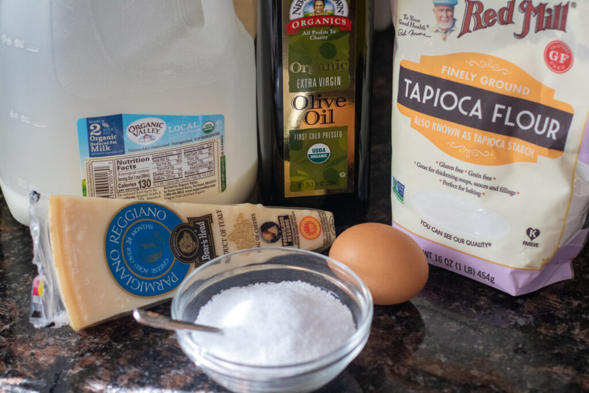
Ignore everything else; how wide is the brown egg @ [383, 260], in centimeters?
3.7 cm

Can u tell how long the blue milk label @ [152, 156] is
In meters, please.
0.088 m

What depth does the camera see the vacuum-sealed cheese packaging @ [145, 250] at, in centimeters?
53.8 cm

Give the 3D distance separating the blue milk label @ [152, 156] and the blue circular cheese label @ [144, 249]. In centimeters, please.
6.4 cm

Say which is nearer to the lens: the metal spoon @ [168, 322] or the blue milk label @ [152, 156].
The metal spoon

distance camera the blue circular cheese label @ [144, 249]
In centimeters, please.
53.8 cm

